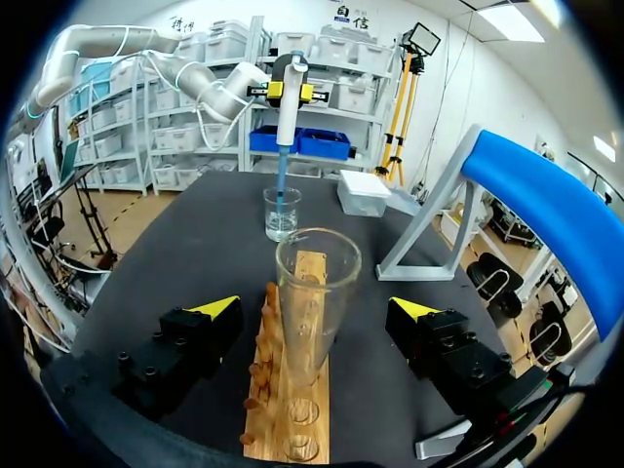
Prompt: the point at (x=440, y=136) further than 0.8 m from cam
Yes or no?
Response: Yes

Prompt: the point at (x=447, y=142) further than 4 m from cam
Yes or no?
Response: No

Prompt: the point at (x=336, y=130) further than 3 m from cam
Yes or no?
Response: No

Prompt: the point at (x=426, y=175) further than 3.2 m from cam
Yes or no?
Response: No

